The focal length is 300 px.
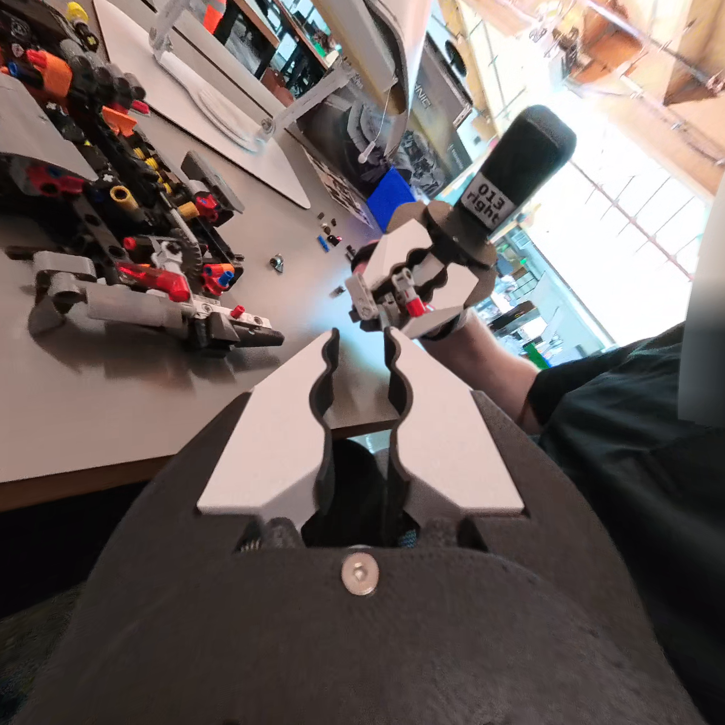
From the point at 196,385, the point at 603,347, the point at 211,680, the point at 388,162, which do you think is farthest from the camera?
the point at 603,347

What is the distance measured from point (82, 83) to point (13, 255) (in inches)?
3.64

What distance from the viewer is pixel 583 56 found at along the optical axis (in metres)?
3.738

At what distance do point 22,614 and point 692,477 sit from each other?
1.002 feet

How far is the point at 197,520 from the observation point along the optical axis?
0.061m

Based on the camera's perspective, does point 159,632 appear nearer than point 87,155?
Yes

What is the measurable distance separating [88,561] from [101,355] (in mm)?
76

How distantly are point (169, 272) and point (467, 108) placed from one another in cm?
119.6

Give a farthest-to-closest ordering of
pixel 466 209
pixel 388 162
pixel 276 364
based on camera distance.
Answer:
pixel 388 162 > pixel 466 209 > pixel 276 364

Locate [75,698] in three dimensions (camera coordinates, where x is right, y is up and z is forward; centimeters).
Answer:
(-3.6, -4.2, 3.8)

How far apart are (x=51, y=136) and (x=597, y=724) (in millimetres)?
201

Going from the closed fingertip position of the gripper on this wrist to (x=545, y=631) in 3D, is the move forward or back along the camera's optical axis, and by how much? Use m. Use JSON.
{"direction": "back", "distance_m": 0.108}

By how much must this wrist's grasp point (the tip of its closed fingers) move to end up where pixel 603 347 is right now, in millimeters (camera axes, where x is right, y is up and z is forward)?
(3766, 212, 4608)

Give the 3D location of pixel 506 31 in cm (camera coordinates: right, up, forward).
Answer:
(201.6, 462.5, 424.6)

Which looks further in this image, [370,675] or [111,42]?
[111,42]

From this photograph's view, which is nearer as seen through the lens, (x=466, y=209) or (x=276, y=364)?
(x=276, y=364)

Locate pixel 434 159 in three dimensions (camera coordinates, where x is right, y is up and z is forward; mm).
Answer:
(187, 523, 785)

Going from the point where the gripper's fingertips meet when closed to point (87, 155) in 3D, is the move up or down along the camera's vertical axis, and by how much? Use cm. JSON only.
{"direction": "up", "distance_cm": 7.6}

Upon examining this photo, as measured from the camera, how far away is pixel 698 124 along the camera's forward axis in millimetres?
3166

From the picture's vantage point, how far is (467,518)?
0.202ft

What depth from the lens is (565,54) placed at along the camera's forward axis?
3.515 m

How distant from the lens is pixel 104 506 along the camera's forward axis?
0.108 meters

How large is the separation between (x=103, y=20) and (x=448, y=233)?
0.368 m

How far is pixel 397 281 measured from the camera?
15.2 cm

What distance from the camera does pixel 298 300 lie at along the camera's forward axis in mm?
272

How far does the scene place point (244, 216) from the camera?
10.97 inches

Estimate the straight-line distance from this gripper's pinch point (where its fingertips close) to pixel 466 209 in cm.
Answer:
18.2
